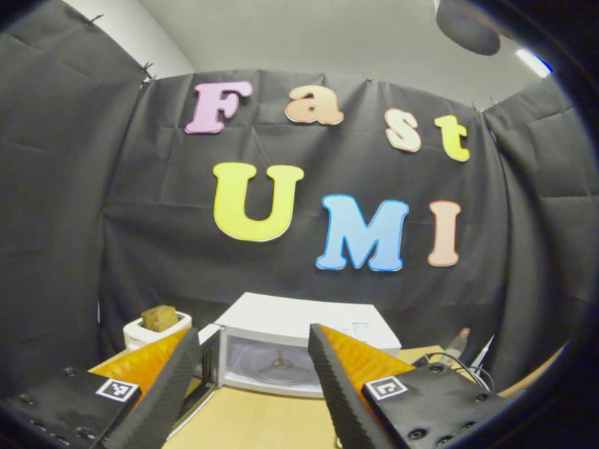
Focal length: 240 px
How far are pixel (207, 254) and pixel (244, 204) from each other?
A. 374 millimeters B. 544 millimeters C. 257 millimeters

C.

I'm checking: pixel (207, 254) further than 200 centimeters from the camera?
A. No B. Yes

A.

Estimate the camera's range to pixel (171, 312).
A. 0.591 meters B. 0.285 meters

A.

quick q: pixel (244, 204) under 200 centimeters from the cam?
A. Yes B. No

A.

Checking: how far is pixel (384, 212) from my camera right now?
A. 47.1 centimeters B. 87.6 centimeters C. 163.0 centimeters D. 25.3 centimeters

B.

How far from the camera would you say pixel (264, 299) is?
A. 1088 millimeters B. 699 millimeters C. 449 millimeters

B.

